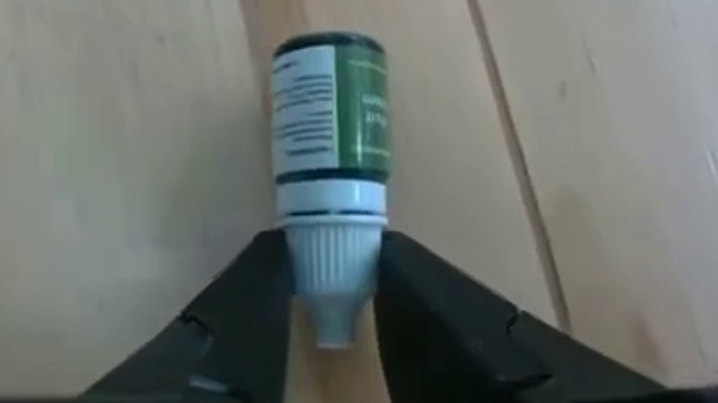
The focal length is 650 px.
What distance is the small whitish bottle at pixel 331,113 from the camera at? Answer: 9.9cm
